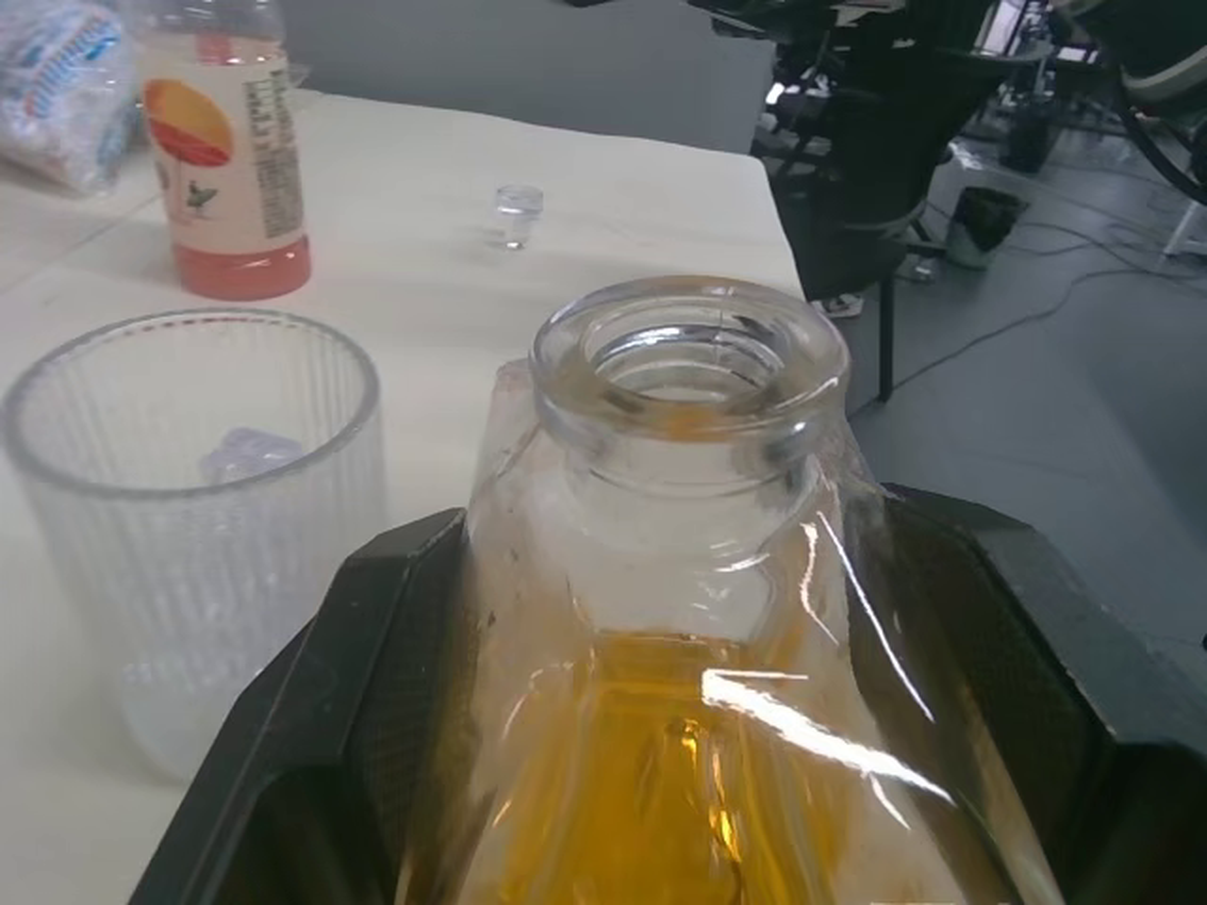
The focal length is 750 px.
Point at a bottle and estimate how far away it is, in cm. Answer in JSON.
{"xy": [212, 57], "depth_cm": 30.0}
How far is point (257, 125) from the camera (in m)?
0.32
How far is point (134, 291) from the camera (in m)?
0.34
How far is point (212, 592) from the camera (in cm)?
14.0
